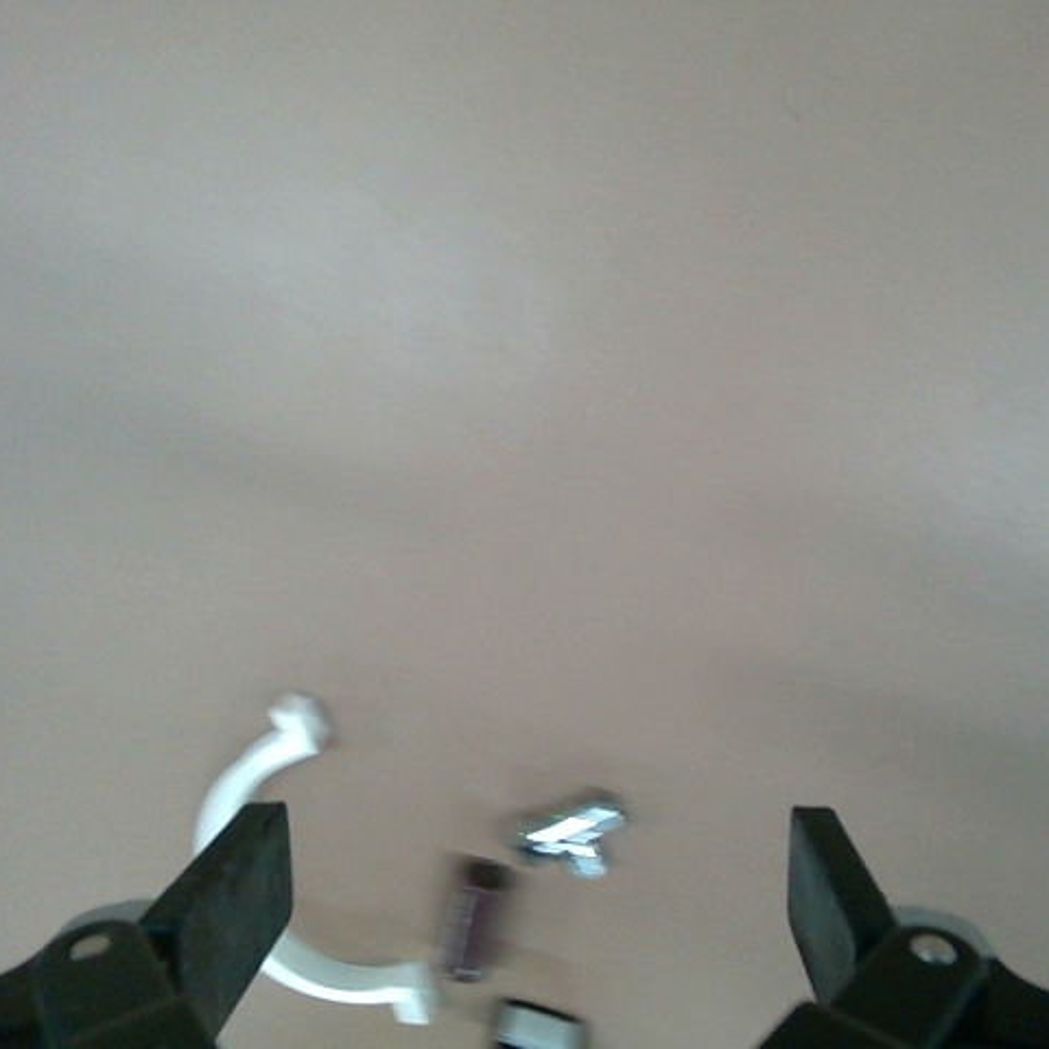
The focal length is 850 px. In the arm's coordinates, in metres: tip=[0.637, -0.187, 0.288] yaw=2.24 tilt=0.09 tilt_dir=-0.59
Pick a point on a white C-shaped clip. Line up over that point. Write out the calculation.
White C-shaped clip: pixel (307, 971)
Spot straight below the gripper: (619, 587)
Error right in the image ≈ -0.185 m
Error up in the image ≈ -0.226 m
Image right, in the arm's axes = (cos(yaw), sin(yaw)) = (cos(2.24), sin(2.24)) = (-0.620, 0.784)
Image up, in the arm's axes = (-sin(yaw), cos(yaw)) = (-0.784, -0.620)
Move = error right × image right + error up × image up = -0.185 × (-0.620, 0.784) + (-0.226) × (-0.784, -0.620) = (0.292, -0.005) m
New position = tip + move = (0.637, -0.187) + (0.292, -0.005) = (0.929, -0.192) m
Distance to move = √(0.292² + (-0.005)²) = 0.292 m
Lined up to begin with (within 0.02 m)? 0.292 ≥ 0.02, so no
